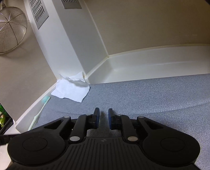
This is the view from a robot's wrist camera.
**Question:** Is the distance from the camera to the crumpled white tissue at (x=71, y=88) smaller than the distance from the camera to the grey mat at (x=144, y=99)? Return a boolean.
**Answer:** False

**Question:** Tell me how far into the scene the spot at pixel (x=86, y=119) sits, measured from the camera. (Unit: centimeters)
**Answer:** About 9.2 centimeters.

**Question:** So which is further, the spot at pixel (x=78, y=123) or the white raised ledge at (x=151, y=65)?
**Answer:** The white raised ledge at (x=151, y=65).

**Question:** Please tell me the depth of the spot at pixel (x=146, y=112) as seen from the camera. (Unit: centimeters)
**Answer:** About 14.5 centimeters.

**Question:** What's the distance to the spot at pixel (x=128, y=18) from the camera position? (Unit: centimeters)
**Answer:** About 25.2 centimeters.

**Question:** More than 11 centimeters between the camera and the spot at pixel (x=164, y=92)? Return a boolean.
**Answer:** True

